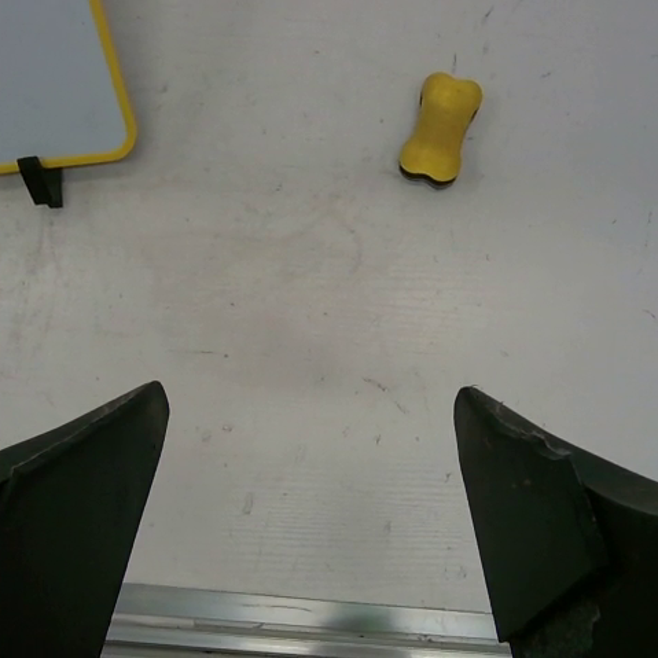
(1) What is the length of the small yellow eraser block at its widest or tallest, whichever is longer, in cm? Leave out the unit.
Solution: 7.1
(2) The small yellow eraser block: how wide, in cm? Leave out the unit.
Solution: 3.2
